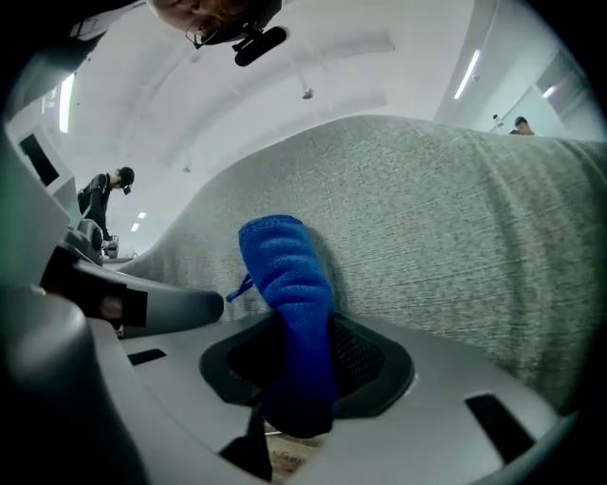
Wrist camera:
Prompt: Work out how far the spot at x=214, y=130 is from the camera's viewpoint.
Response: 7.8 ft

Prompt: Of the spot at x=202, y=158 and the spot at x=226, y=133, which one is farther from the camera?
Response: the spot at x=202, y=158

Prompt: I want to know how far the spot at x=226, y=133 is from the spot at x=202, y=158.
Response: 3.3 ft

